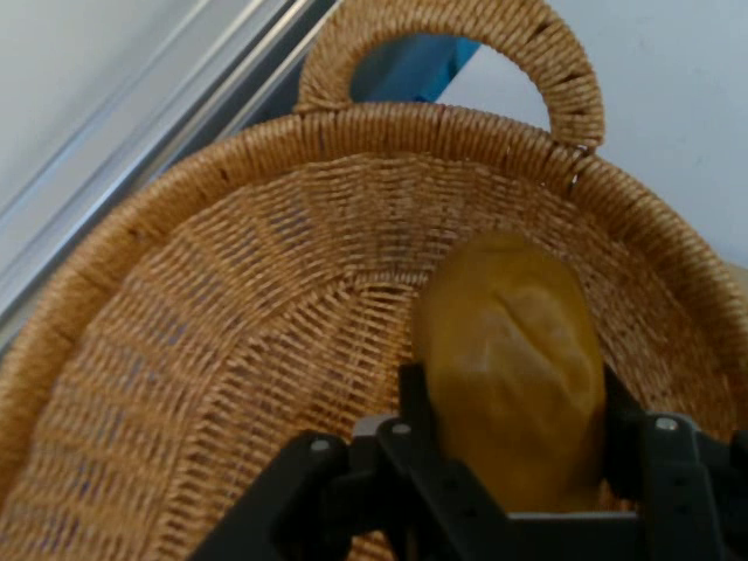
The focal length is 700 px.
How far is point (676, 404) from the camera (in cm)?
24.3
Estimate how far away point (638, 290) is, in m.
0.253
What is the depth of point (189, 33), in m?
0.382
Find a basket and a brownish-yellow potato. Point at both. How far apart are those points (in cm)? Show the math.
Basket: at (229, 316), depth: about 29.8 cm
Brownish-yellow potato: at (505, 339), depth: about 15.2 cm
Offset in the image plane: about 8.9 cm
Depth offset = 29.8 - 15.2 = 14.6 cm
Straight-line distance = sqrt(offset in the image plane^2 + depth offset^2) = sqrt(8.9^2 + 14.6^2) = 17.1 cm
